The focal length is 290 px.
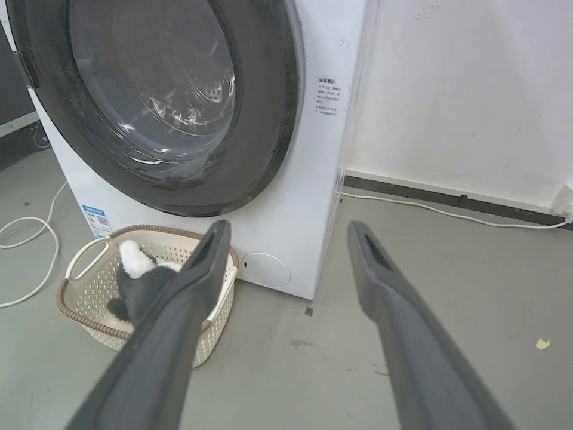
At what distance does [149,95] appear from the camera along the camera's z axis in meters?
0.51

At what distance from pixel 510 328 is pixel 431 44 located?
0.71 m

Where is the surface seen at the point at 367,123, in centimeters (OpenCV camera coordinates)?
(25.2, -28.3, 91.1)

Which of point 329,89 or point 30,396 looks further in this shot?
point 30,396

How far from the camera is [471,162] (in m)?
0.89

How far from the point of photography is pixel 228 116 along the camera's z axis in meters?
0.47

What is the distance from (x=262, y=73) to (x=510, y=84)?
740 mm

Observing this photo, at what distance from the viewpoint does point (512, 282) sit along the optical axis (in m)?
0.75

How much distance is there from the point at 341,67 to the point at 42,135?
1387 millimetres

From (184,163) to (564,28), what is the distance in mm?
898

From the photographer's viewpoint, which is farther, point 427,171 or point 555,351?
point 427,171

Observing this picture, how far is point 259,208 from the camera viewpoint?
1.738ft

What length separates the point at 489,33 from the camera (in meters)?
0.69

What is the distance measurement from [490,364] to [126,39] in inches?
35.34

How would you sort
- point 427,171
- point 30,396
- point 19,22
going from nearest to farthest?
point 19,22
point 30,396
point 427,171

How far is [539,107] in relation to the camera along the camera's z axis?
75.5 centimetres

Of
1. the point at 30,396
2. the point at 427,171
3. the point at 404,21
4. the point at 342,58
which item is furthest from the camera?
the point at 427,171

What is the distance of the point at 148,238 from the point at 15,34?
1.353 ft

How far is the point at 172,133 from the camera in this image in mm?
538

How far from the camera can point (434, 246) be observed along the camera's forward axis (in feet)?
2.78

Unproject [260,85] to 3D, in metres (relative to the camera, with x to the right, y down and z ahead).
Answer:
(-0.032, -0.160, 0.360)

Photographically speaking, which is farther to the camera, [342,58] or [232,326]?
[232,326]

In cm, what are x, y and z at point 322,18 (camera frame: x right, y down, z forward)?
(4.0, -22.4, 33.0)
